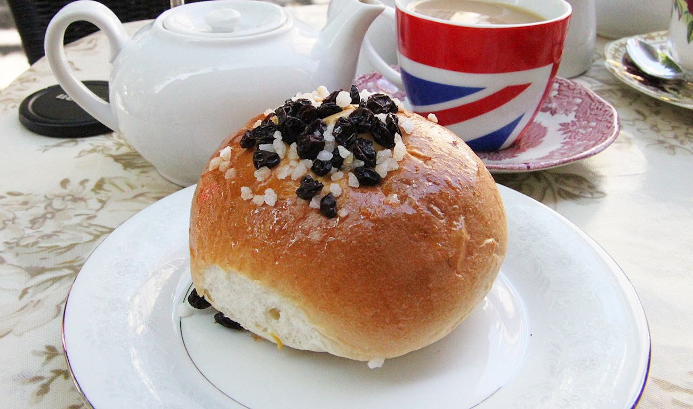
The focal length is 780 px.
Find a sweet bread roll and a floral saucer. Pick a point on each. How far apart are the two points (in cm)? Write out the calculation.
Sweet bread roll: at (345, 226), depth ≈ 25.2 cm
Floral saucer: at (549, 131), depth ≈ 38.7 cm
Gap in the image plane ≈ 11.0 cm
Depth gap = 38.7 - 25.2 = 13.5 cm
Distance = sqrt(gap in the image plane^2 + depth gap^2) = sqrt(11.0^2 + 13.5^2) = 17.4 cm
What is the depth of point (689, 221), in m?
0.336
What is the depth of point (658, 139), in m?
0.398
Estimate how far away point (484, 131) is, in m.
0.364
